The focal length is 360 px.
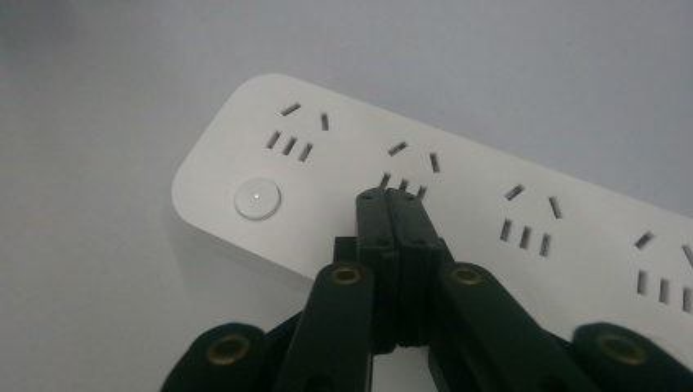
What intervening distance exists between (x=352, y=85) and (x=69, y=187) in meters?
0.14

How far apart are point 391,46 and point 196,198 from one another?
5.19 inches

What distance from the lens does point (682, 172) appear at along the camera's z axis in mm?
161

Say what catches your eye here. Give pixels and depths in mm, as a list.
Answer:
- round white button (257,198): 117 mm

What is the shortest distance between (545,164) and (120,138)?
197 mm

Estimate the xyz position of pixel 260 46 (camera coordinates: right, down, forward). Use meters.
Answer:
(-0.046, -0.080, 0.190)

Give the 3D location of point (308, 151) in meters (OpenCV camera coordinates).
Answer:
(-0.014, -0.016, 0.129)

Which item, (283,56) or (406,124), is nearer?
(406,124)

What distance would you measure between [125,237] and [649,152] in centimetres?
23.7

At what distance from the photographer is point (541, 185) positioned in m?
0.12

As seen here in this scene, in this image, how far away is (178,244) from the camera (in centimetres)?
14.4

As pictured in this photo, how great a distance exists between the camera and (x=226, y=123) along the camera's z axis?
0.13 metres

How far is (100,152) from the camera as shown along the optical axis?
16.1 cm

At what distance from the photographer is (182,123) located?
169 mm

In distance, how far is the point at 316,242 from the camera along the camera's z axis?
11.3 cm

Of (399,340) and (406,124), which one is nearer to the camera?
(399,340)

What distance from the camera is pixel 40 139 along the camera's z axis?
16.4 cm
